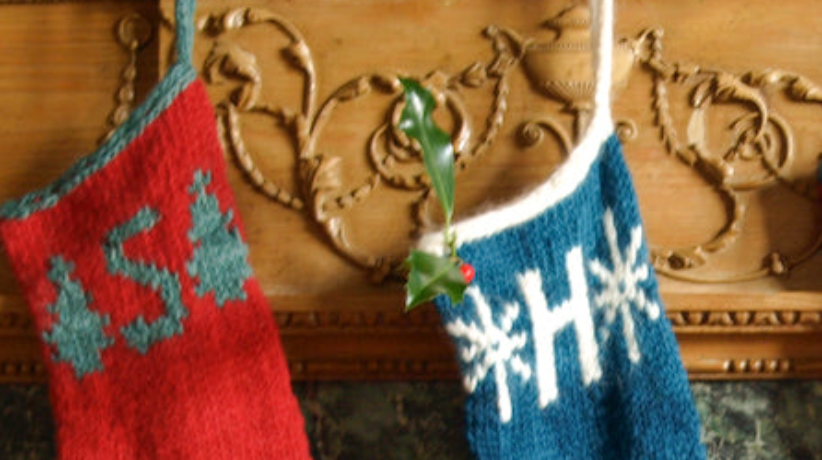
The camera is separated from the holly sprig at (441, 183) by 871 millimeters.
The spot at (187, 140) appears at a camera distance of 904 millimeters.
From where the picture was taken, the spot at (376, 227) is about 940 millimeters away.
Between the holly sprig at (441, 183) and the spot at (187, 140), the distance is 139 millimeters.
